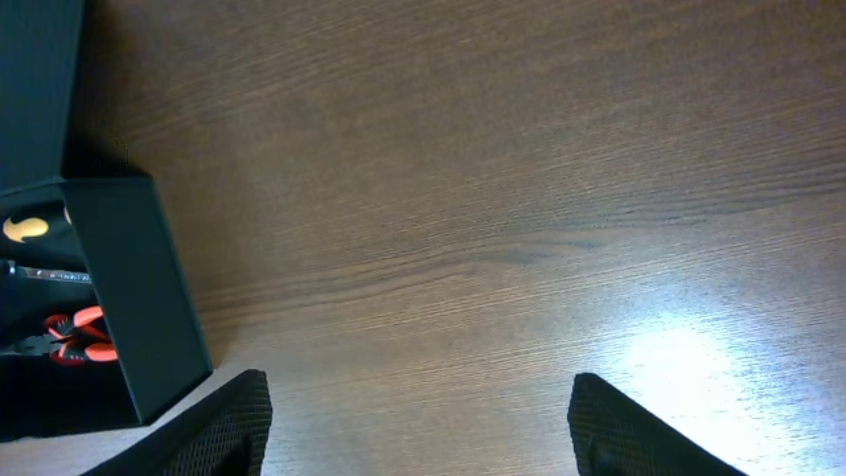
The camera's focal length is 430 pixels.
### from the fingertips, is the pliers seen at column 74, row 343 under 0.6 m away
yes

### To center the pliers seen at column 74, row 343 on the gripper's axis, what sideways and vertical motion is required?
left by 0.302 m, down by 0.167 m

